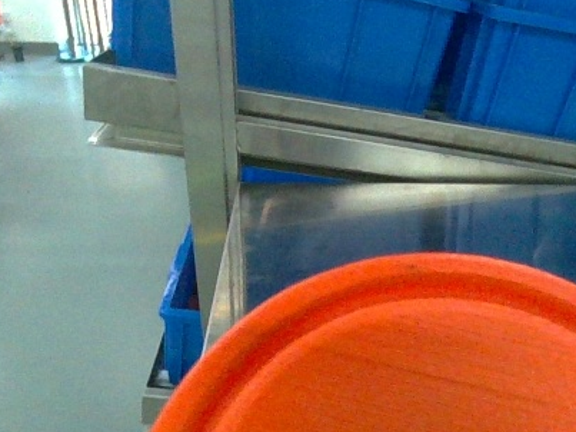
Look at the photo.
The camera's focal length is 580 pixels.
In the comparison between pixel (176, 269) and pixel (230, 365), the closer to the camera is pixel (230, 365).
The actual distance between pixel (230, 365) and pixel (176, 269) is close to 100.3 centimeters.
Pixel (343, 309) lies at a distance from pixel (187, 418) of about 2.7 centimeters.
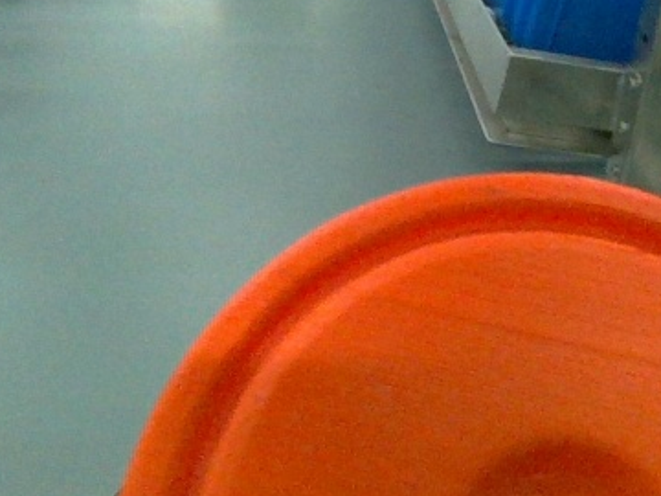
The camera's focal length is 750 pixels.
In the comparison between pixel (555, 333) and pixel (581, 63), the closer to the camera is pixel (555, 333).
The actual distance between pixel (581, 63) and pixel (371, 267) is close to 75.2 centimeters.
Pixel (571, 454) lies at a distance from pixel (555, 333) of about 1.2 centimeters.
